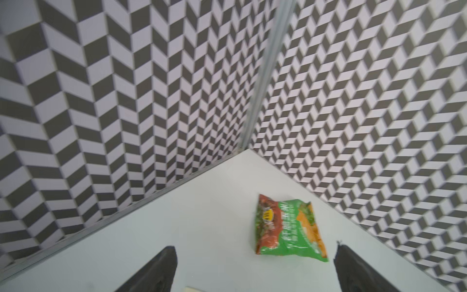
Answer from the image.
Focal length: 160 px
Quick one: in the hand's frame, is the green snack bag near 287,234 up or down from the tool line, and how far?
Down by 7.2 in.
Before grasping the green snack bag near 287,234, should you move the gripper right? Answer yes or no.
Yes.
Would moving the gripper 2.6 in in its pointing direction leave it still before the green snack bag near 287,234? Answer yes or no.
Yes.
